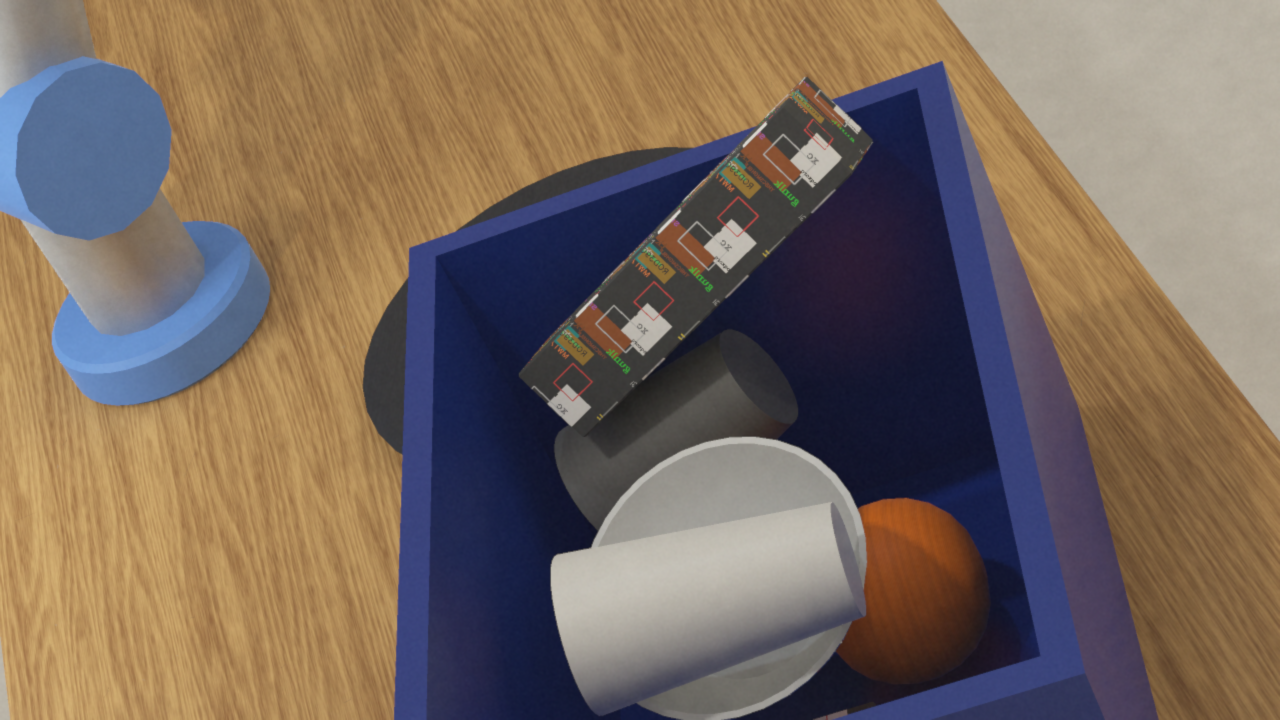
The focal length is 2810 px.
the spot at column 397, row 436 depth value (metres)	1.5
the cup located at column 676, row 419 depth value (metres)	1.3
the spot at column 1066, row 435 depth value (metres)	1.2
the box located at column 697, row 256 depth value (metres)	1.2
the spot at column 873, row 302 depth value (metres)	1.3
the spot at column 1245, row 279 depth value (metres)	2.6
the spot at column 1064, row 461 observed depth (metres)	1.2
